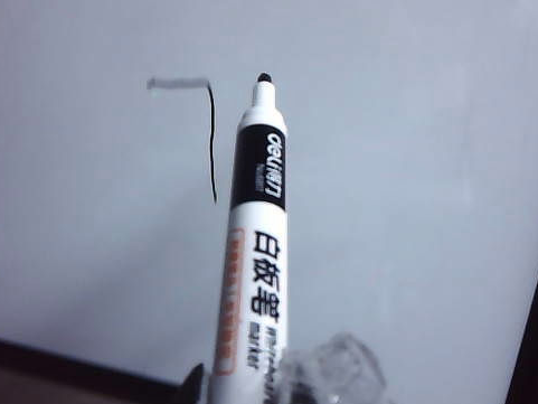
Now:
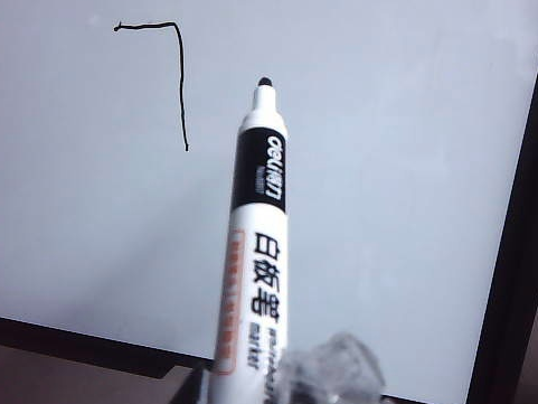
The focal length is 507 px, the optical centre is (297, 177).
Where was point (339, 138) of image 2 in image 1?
[368, 193]
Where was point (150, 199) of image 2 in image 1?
[177, 244]
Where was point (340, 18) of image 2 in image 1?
[373, 78]
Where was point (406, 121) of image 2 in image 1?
[438, 180]
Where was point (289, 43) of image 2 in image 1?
[320, 99]
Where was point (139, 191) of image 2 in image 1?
[166, 236]
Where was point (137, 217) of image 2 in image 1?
[164, 260]
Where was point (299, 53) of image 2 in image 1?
[330, 110]
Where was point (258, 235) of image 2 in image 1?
moved
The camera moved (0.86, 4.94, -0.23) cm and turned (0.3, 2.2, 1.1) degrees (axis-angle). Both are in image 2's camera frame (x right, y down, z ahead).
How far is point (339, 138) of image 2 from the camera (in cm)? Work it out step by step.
In image 1: (368, 193)
Lens distortion: small
With the camera's turn undone = (368, 193) rotated by (-0.3, -2.2, -1.1) degrees = (349, 194)
Disparity in y = 194 - 138 = 56 px
Pixels from centre = 194 - 177 = 17 px
Depth = (focal length * move down - pixels from centre * move ahead) / disparity = (507 * 4.94 - 17 * (-0.23)) / 56 = (2504.58 - (-3.91)) / 56 = 2508.49 / 56 = 44.8 cm
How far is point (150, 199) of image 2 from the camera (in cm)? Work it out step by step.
In image 1: (177, 244)
Lens distortion: small
With the camera's turn undone = (177, 244) rotated by (-0.3, -2.2, -1.1) degrees = (158, 250)
Disparity in y = 250 - 199 = 51 px
Pixels from centre = 250 - 177 = 73 px
Depth = (focal length * move down - pixels from centre * move ahead) / disparity = (507 * 4.94 - 73 * (-0.23)) / 51 = (2504.58 - (-16.79)) / 51 = 2521.37 / 51 = 49.4 cm
